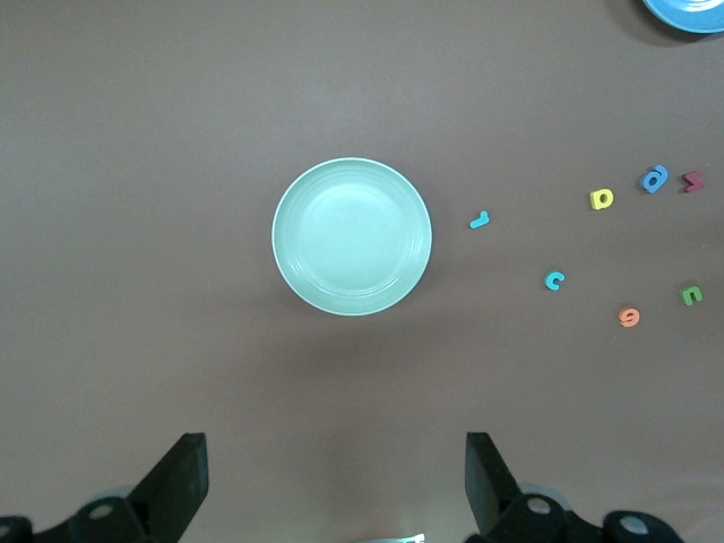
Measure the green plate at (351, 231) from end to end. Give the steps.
Real span ~ 19.6 cm
Edge pixels: (352, 157), (352, 315)
Apparent span = 315 - 157 = 158 px
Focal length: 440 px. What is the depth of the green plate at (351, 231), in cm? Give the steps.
Distance from the camera = focal length * real span / apparent span = 440 * 19.6 / 158 = 54.6 cm
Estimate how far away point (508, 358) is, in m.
0.610
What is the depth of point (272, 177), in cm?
54.8
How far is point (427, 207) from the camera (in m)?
0.561
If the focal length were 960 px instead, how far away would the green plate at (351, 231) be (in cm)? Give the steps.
Distance from the camera = focal length * real span / apparent span = 960 * 19.6 / 158 = 119.1 cm
